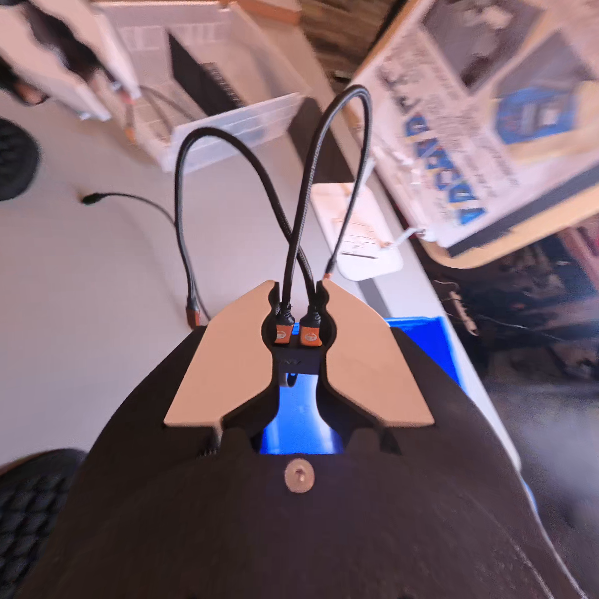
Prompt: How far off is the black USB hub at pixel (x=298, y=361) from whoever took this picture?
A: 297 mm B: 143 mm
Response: B

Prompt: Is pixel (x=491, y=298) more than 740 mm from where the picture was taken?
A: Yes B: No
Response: A

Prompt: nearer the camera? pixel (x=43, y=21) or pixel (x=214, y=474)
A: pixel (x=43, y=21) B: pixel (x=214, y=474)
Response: B

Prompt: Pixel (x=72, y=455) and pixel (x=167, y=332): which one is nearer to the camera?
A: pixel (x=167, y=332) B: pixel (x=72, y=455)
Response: B

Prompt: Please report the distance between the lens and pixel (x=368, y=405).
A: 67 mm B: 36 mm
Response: A

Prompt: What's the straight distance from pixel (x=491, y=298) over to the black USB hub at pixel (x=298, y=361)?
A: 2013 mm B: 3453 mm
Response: A

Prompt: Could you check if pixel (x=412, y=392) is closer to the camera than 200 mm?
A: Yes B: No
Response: A

